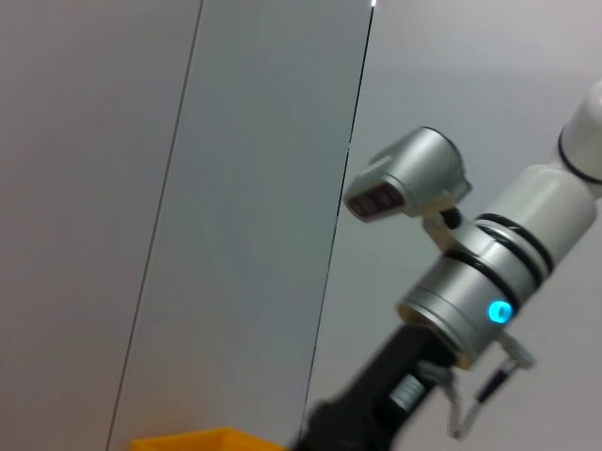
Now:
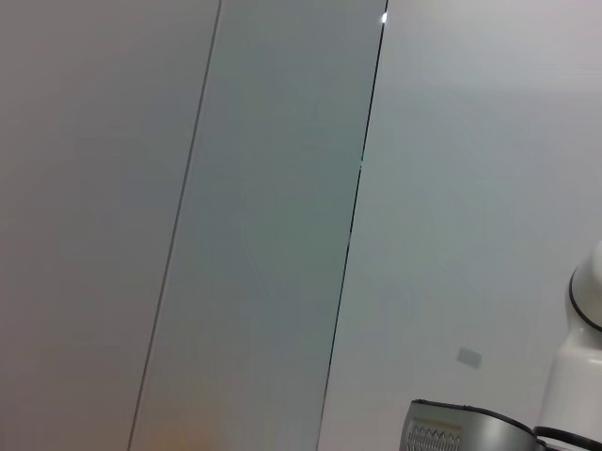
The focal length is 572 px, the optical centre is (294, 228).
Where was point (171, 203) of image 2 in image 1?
[155, 185]
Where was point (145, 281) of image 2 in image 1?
[128, 263]
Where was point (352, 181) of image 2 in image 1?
[339, 166]
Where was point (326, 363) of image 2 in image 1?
[312, 347]
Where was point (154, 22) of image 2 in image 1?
out of view
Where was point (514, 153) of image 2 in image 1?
[501, 139]
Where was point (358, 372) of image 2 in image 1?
[344, 356]
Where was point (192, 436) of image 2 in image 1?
[176, 418]
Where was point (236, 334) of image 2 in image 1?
[221, 317]
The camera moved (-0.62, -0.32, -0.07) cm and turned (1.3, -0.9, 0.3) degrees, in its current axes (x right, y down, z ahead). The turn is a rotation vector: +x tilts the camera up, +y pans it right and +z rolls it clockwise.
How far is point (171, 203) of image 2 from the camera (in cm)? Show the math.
Match in image 1: (155, 185)
Lens distortion: small
Corrected for the turn = (155, 185) rotated by (-1.3, 0.9, -0.3) degrees = (164, 199)
Disparity in x = 164 - 171 = -7 px, too small to triangulate
Depth by eye ≈ 52.5 cm
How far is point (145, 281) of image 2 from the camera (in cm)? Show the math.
Match in image 1: (128, 263)
Lens distortion: small
Corrected for the turn = (128, 263) rotated by (-1.3, 0.9, -0.3) degrees = (138, 277)
Disparity in x = 138 - 145 = -7 px, too small to triangulate
Depth by eye ≈ 50.3 cm
